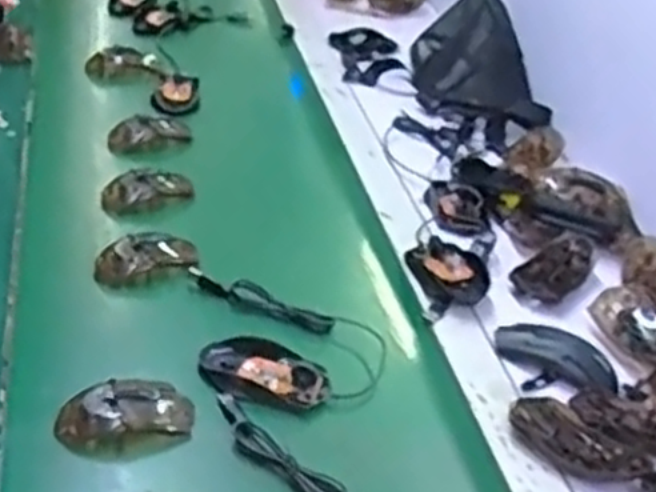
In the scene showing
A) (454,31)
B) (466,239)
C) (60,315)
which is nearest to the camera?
(60,315)

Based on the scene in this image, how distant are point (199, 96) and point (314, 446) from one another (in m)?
0.686

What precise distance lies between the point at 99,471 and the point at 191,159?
1.848 ft

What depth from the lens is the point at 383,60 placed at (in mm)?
1498

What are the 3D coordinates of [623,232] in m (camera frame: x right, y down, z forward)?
(0.327, -0.012, 1.092)

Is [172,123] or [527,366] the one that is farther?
[172,123]

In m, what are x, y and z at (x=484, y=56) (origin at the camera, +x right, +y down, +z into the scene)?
(0.222, -0.272, 1.414)

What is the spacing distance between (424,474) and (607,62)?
900 mm

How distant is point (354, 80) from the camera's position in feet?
4.658

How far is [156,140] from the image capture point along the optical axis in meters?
1.151

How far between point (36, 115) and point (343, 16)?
679mm

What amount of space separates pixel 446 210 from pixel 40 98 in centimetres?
55.2

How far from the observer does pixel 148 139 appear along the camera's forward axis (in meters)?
1.143

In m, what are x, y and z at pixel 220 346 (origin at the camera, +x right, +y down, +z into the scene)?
(-0.096, 0.089, 0.813)

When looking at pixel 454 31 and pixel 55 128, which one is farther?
pixel 454 31

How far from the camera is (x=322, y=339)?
0.867m

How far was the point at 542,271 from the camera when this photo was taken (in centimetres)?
102.1

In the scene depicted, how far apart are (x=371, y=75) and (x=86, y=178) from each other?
0.542 metres

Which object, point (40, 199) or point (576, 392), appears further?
point (40, 199)

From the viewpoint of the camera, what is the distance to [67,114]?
1.205 m

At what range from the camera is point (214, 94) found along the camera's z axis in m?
1.322

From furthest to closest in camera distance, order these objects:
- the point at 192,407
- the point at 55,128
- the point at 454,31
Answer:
1. the point at 454,31
2. the point at 55,128
3. the point at 192,407

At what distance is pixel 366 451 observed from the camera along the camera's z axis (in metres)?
0.750
